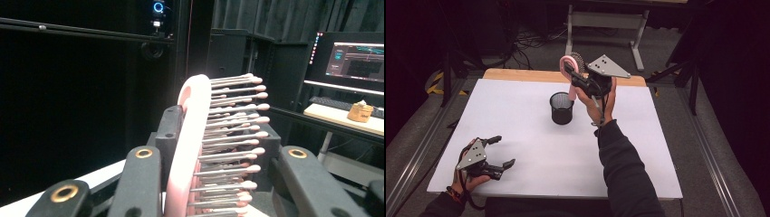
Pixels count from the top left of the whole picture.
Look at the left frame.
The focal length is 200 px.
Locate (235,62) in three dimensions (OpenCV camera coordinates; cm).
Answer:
(31.5, -33.9, 142.9)

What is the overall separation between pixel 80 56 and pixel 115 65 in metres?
0.201

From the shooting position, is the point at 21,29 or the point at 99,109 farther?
the point at 99,109

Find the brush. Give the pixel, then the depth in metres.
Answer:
[188,131], 0.077 metres

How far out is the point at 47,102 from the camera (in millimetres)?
990

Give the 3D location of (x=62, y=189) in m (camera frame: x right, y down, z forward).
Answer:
(-0.040, 0.025, 0.061)

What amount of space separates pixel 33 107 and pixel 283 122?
162.6 centimetres

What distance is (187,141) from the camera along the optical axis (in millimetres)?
76

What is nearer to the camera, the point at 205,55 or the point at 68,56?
the point at 68,56

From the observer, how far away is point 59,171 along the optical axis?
113.2 cm

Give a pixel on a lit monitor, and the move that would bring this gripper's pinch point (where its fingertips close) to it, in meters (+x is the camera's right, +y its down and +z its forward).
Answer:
(358, 56), offset (0.999, -0.322, 1.070)

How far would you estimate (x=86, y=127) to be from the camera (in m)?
1.172

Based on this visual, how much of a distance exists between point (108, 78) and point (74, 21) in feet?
1.115

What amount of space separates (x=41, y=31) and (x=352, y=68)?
167.5 centimetres

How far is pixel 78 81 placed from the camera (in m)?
1.069

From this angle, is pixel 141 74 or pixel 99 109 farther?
pixel 141 74

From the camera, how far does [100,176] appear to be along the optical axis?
20.06 inches

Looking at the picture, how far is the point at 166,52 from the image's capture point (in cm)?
139.8

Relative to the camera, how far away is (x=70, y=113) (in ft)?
3.554
